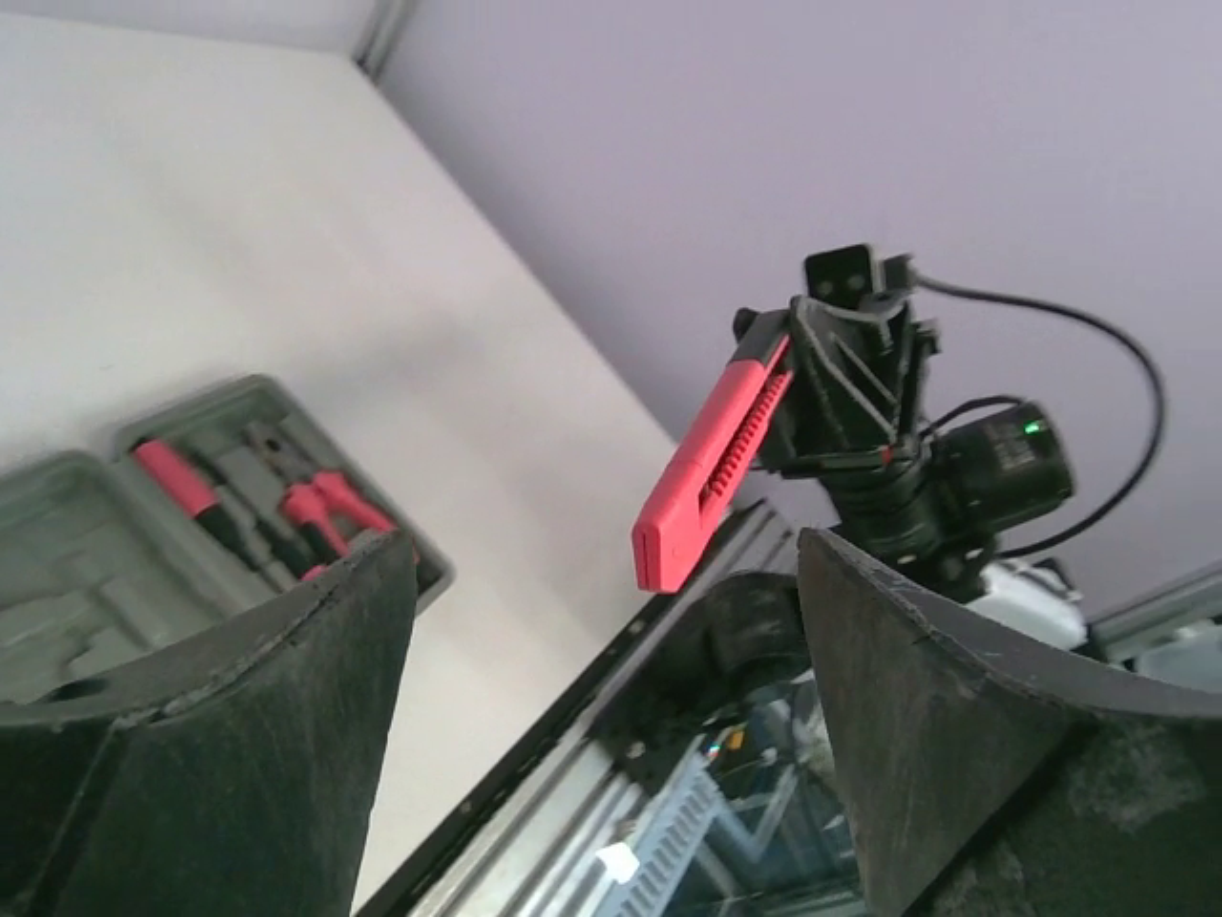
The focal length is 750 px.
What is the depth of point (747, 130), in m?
0.735
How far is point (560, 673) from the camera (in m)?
0.564
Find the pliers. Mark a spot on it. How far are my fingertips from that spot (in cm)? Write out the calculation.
Where the fingertips would meet: pixel (605, 553), depth ≈ 14.9 cm
Pliers: pixel (319, 495), depth ≈ 49.8 cm
Ahead = object depth - fingertip depth = 49.8 - 14.9 = 34.9 cm
Right of the fingertips ≈ -19.7 cm
Down from the fingertips ≈ 0.5 cm
Total distance = sqrt(ahead^2 + right^2 + down^2) = sqrt(34.9^2 + (-19.7)^2 + 0.5^2) = 40.1 cm
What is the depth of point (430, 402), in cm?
64.0
